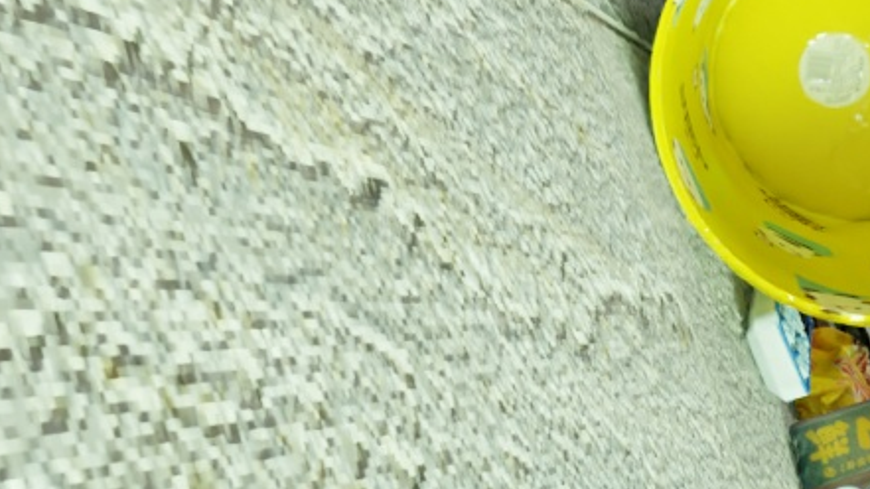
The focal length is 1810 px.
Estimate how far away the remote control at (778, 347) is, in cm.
97.5
